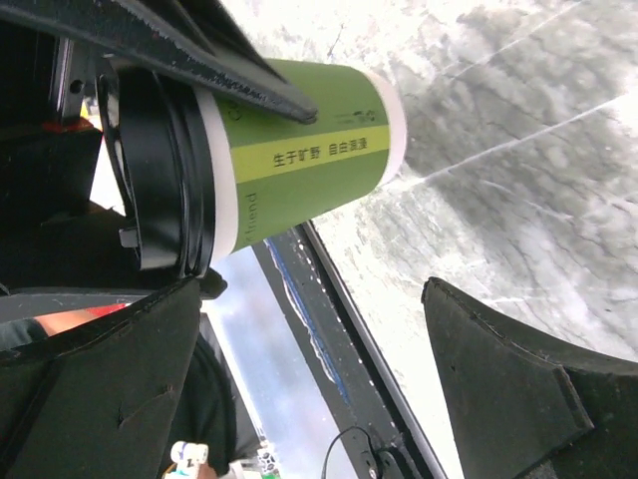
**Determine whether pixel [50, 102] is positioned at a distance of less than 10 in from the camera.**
Yes.

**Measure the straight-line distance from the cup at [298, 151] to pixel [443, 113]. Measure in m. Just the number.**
0.104

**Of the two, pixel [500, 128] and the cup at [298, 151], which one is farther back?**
pixel [500, 128]

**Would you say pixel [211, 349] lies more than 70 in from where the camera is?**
No.

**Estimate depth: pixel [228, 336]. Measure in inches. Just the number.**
30.1

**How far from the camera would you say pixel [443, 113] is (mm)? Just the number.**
207

